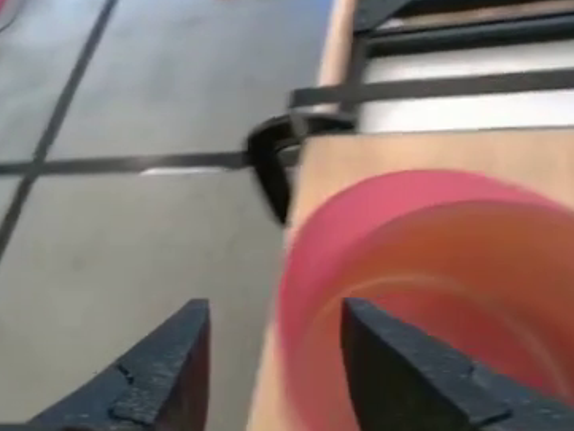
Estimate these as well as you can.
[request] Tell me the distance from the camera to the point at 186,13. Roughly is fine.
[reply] The depth is 2.2 meters.
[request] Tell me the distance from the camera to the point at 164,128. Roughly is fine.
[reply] The depth is 1.8 meters.
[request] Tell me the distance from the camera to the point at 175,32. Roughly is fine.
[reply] The depth is 2.1 meters.
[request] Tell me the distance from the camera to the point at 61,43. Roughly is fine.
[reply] The depth is 2.3 meters.
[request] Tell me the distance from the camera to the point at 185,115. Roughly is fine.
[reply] The depth is 1.8 meters.
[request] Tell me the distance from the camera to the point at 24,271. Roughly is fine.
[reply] The depth is 1.6 meters.
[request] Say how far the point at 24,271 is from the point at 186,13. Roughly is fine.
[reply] roughly 1.3 meters
